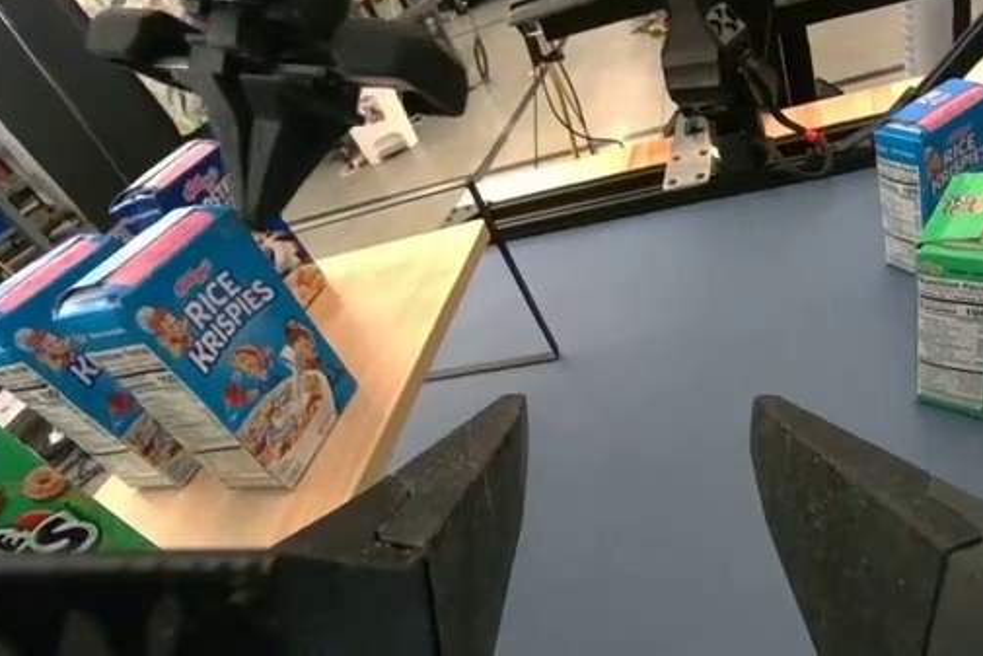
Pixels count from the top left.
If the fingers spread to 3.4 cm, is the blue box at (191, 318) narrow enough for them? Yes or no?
No.
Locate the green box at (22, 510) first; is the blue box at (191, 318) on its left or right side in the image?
right
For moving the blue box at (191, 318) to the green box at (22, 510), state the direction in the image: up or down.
down
